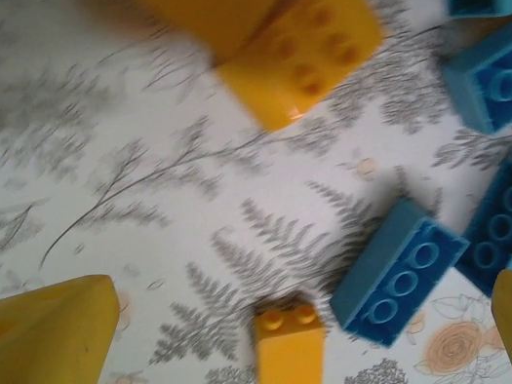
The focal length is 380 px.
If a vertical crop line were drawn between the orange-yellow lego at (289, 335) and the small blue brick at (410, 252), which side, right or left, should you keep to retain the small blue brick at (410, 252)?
right
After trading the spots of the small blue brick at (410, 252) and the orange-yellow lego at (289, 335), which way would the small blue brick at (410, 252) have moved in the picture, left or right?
left
